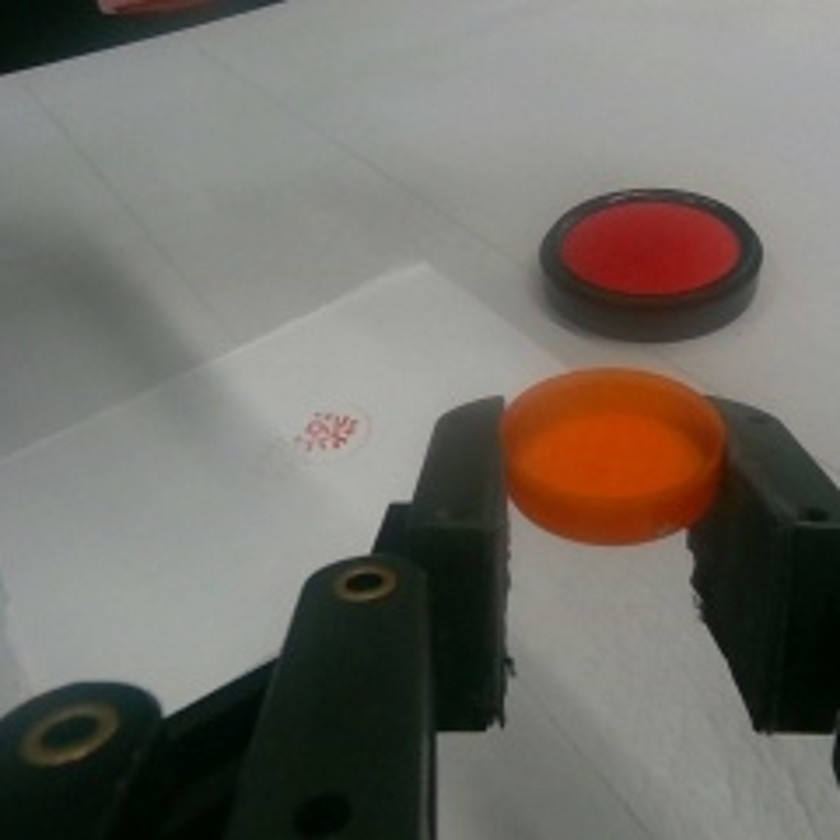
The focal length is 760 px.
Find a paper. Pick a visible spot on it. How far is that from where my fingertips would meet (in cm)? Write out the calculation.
Where the fingertips would meet: at (593, 477), depth ≈ 11.2 cm
Paper: at (173, 516), depth ≈ 19.2 cm
Forward = object depth - fingertip depth = 19.2 - 11.2 = 8.0 cm
Right of the fingertips ≈ -10.0 cm
Down from the fingertips ≈ 1.6 cm
Total distance = √(forward² + right² + down²) = √(8.0² + (-10.0)² + 1.6²) = 12.9 cm
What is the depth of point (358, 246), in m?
0.276
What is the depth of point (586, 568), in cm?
17.1
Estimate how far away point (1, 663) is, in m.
0.166
